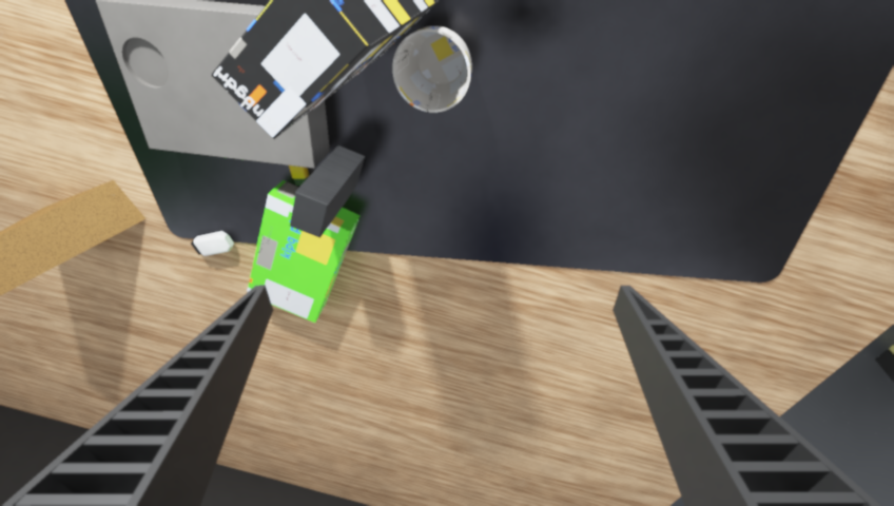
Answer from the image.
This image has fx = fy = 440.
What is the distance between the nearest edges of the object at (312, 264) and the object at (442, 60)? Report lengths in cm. 15.2 centimetres
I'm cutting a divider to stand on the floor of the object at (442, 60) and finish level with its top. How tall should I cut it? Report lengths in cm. 4.3 centimetres
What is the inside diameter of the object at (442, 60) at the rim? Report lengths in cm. 5.6 centimetres
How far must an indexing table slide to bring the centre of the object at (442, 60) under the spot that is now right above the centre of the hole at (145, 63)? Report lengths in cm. 24.3 centimetres
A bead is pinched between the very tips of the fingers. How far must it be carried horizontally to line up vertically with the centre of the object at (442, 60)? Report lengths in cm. 4.8 centimetres
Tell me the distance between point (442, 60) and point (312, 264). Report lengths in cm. 24.8 centimetres
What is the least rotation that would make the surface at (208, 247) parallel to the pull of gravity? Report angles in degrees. 90°
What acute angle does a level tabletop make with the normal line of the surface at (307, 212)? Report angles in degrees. 90°
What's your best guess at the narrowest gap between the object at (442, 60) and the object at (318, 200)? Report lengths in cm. 8.8 centimetres
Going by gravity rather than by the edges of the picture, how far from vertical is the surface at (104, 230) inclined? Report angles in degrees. 46°
